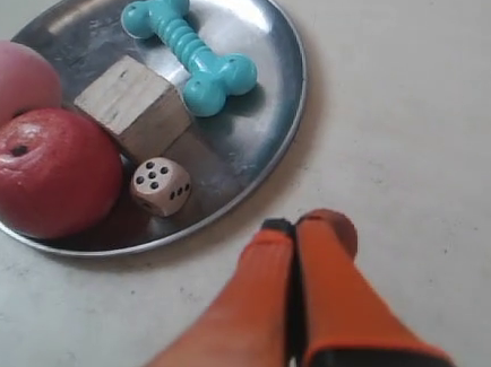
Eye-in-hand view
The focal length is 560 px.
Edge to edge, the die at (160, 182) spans 1.4 in.
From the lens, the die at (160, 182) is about 13.9 in away.
